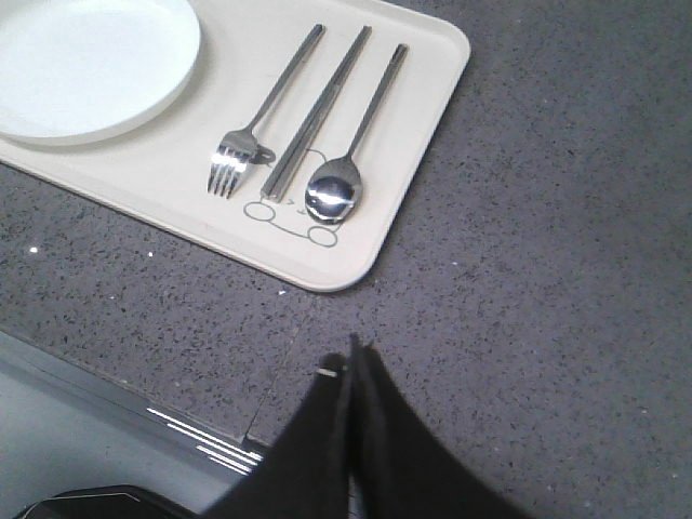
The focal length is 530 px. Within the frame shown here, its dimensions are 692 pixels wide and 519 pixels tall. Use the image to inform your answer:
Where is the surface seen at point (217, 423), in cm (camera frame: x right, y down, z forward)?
(-6.7, 9.5, 28.8)

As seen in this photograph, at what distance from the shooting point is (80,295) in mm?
322

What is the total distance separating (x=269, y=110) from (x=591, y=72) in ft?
0.86

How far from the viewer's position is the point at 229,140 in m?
0.37

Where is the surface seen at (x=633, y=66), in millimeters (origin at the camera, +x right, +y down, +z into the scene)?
(237, -147, 439)

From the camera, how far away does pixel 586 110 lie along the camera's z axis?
0.41m

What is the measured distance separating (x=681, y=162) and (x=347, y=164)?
244 mm

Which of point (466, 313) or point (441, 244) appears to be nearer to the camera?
point (466, 313)

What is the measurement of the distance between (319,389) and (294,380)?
21.4 cm

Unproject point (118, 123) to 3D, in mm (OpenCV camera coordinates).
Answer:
(-153, -84, 365)

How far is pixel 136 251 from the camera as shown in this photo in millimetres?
338

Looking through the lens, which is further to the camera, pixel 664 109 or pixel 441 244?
pixel 664 109

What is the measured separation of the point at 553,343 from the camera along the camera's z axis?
0.32 metres

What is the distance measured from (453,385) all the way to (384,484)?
9.77 inches

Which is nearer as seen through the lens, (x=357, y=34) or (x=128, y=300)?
(x=128, y=300)

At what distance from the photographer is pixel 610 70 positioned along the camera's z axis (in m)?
0.44

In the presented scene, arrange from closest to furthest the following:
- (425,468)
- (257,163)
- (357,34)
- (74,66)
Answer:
(425,468) < (257,163) < (74,66) < (357,34)

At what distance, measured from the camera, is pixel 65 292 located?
323 millimetres

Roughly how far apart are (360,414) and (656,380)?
28.9 centimetres

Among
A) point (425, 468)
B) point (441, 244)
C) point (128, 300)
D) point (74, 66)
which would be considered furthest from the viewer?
point (74, 66)

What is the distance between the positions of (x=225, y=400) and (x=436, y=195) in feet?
0.63

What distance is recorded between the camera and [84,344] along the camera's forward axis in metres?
0.31

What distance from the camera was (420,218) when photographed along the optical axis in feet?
1.18
